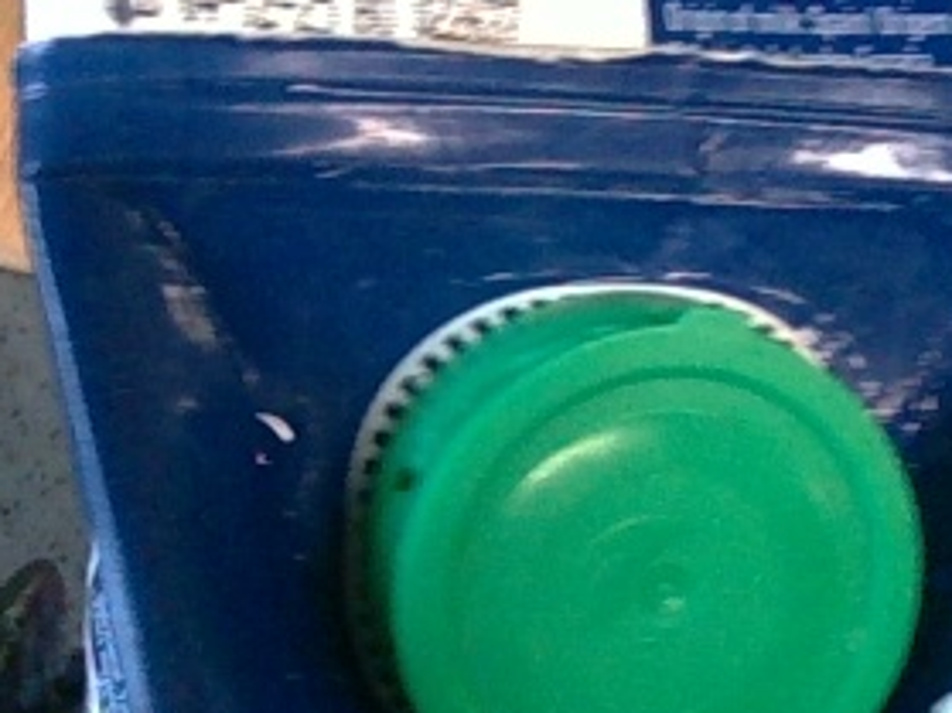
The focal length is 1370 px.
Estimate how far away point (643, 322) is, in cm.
6.5
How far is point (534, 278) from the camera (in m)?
0.070
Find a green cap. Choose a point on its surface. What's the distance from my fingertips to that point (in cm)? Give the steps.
Where the fingertips would meet: pixel (460, 581), depth ≈ 10.2 cm
Green cap: pixel (632, 598), depth ≈ 6.5 cm
Forward = object depth − fingertip depth = 6.5 − 10.2 = -3.7 cm
Right of the fingertips ≈ 0.5 cm
Down from the fingertips ≈ -0.7 cm
Distance = √(forward² + right² + down²) = √((-3.7)² + 0.5² + (-0.7)²) = 3.8 cm
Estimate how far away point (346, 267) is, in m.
0.068
